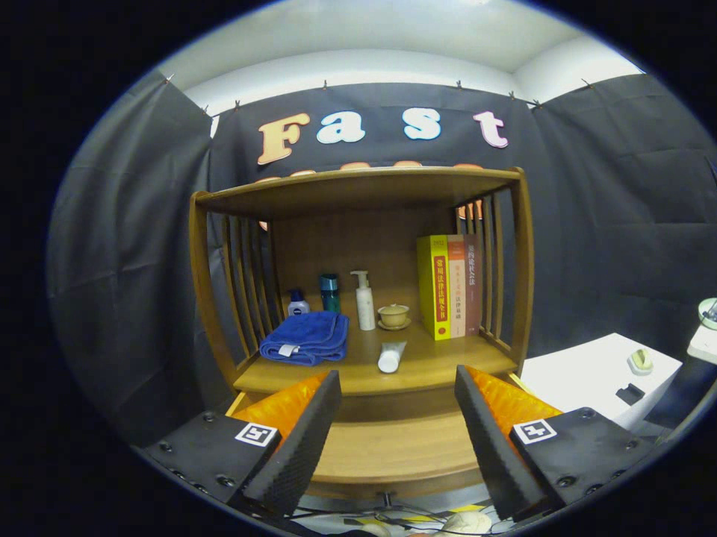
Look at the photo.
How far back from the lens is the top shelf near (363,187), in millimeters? 418 millimeters
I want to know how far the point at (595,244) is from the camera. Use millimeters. 795 millimeters
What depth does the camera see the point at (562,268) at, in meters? 0.815 meters
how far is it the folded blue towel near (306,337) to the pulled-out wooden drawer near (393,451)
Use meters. 0.314 meters
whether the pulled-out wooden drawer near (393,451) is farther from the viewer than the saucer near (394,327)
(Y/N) N
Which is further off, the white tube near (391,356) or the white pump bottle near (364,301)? the white pump bottle
